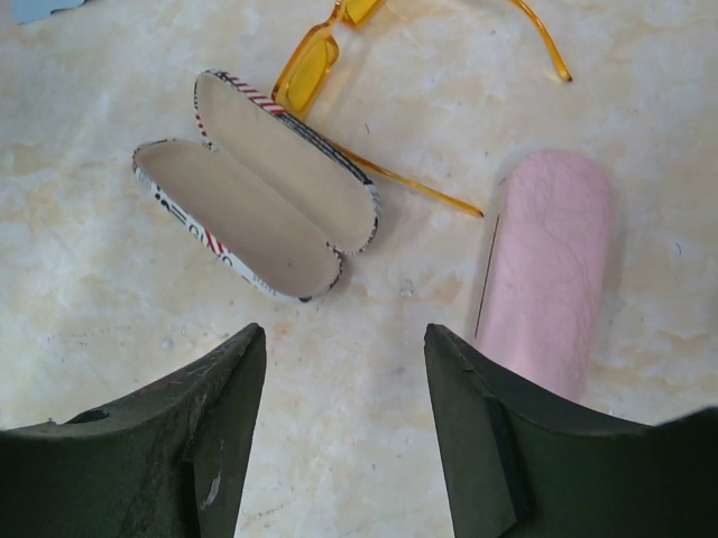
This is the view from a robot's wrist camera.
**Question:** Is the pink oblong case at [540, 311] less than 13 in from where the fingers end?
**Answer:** Yes.

